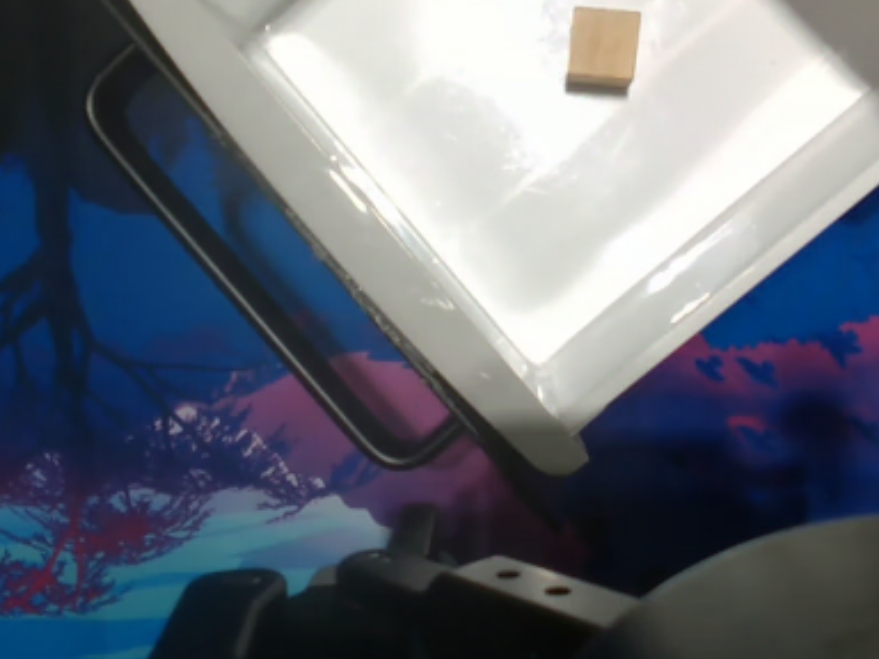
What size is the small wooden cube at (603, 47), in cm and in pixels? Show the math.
Physical span ≈ 2.2 cm
Endpoints: (601, 87), (606, 10)
Apparent span = sqrt((606 - 601)^2 + (87 - 10)^2) = 77 px
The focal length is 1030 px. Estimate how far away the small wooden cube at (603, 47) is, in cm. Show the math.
Distance = focal length * physical span / apparent span = 1030 * 2.2 / 77 = 29.4 cm
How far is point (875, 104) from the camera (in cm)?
31.4
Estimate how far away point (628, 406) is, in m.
0.43
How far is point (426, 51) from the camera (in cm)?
32.2
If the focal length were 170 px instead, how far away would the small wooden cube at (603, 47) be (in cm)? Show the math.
Distance = focal length * physical span / apparent span = 170 * 2.2 / 77 = 4.9 cm
